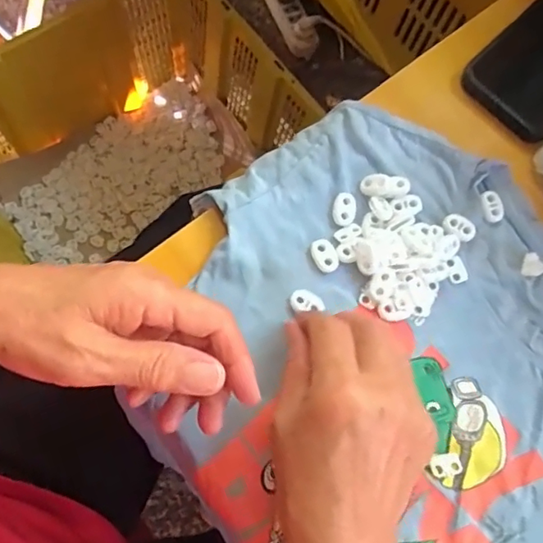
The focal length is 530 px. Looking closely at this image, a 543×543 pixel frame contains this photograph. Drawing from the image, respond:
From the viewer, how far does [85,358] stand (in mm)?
226

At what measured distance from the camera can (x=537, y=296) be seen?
14.08 inches

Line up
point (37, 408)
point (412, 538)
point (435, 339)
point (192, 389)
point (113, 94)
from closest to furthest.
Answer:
point (192, 389), point (412, 538), point (435, 339), point (37, 408), point (113, 94)

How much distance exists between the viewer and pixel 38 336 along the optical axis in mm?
224

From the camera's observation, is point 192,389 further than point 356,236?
No

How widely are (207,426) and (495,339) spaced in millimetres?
200

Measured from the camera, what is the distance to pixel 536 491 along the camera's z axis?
0.33 meters

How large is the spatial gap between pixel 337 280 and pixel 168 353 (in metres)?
0.14

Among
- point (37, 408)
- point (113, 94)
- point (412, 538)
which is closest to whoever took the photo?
point (412, 538)

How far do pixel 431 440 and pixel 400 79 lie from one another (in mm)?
268

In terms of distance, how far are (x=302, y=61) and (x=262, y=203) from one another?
766 mm

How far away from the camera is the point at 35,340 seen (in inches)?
8.82

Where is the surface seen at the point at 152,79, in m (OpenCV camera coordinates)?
(-0.214, -0.344, 0.942)

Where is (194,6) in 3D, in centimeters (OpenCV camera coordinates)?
(-11.7, -40.2, 80.0)

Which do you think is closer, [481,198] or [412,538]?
[412,538]

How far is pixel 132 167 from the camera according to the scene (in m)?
0.89

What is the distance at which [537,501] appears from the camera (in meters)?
0.32

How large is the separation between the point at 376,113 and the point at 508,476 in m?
0.26

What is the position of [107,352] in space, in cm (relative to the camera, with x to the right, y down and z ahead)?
(-7.3, 3.6, 23.2)

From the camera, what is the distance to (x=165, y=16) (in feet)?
2.69

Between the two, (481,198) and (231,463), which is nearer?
(231,463)

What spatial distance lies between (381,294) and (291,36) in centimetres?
81.5

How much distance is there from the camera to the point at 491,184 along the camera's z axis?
37.2 centimetres
